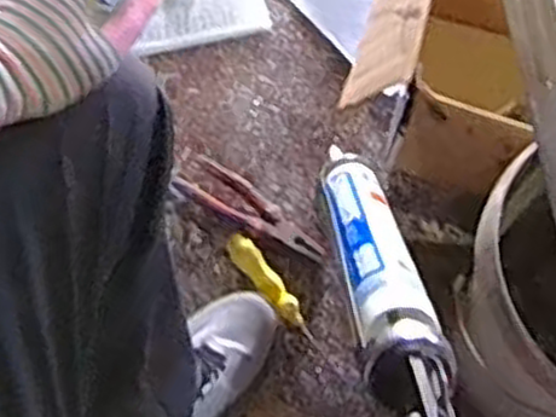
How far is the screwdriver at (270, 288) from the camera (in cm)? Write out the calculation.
Edges: (230, 237), (313, 337)
Physical span parallel to the image plane ≈ 15.2 cm
Span in pixels = √((313 - 230)² + (337 - 237)²) = 130 px
Focal length ≈ 910 px
Distance = focal length × physical span / span in pixels = 910 × 15.2 / 130 = 106.4 cm
